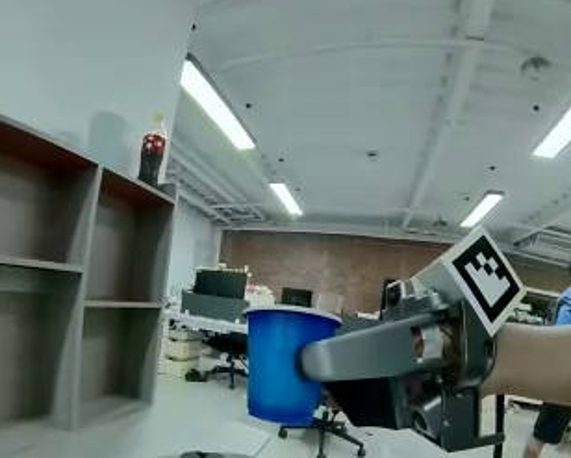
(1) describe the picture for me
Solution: a gripper is holding up a blue container in an office, with a grey shelf unit on the left and desks and a brick wall in the background.
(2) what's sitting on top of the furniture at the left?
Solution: it's a bottle of dark drink with a red label.
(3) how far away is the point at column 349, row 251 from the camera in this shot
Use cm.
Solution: The distance from the camera to the point at column 349, row 251 is 493.4 cm.
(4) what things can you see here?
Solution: there's an empty shelf unit, a bottle of dark drink, a blue bin, a gripper with a black and white marker, desks, office chairs and ceiling lights.
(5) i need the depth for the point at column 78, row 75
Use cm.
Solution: Relative to the camera, the point at column 78, row 75 sits at a depth of 56.0 cm.
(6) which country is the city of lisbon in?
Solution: portugal
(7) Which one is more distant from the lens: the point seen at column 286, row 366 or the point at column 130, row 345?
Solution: Comparing the point seen at column 286, row 366 with the point at column 130, row 345, the object at greater depth is the point at column 130, row 345.
